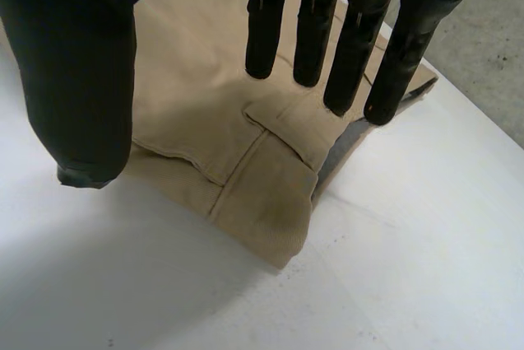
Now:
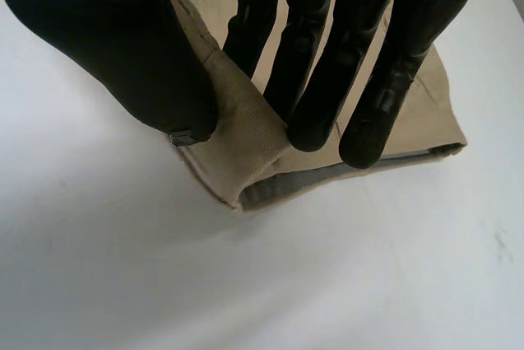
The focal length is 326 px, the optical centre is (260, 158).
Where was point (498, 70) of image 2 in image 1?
[435, 106]
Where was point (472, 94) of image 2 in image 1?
[429, 136]
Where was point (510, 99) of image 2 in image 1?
[461, 133]
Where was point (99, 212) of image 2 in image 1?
out of view
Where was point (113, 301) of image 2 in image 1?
out of view
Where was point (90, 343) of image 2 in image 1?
out of view
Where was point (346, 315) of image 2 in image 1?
out of view
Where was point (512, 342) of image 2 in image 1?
out of view
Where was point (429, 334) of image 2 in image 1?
out of view
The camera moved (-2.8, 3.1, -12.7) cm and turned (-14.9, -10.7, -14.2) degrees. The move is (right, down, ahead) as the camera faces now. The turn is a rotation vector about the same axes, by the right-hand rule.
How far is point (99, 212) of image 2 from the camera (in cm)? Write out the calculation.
Match in image 1: out of view, so can't triangulate
Estimated depth ≈ 18.8 cm
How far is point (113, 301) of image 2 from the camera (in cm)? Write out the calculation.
Match in image 1: out of view, so can't triangulate
Estimated depth ≈ 17.8 cm
